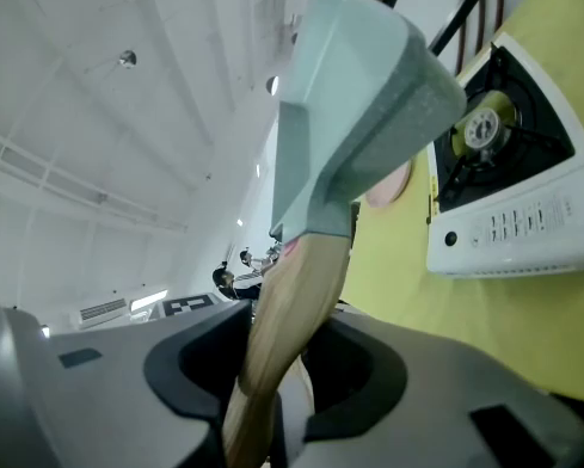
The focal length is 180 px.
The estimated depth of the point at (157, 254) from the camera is 3.8 meters.
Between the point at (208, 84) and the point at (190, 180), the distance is 2.7 meters.
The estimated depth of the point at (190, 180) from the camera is 4.6 meters.
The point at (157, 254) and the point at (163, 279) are 0.9 meters apart.
